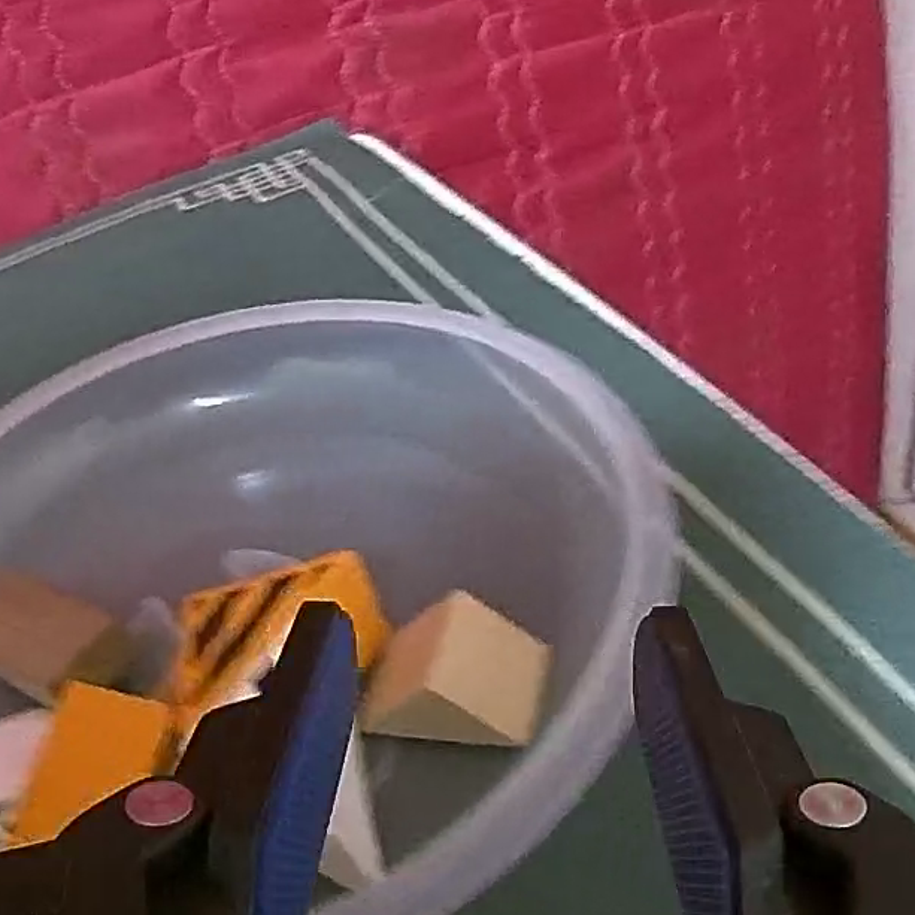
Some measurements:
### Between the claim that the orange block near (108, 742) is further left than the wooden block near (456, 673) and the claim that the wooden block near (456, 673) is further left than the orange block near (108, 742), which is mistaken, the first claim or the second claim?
the second claim

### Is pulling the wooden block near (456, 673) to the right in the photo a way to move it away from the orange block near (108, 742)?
yes

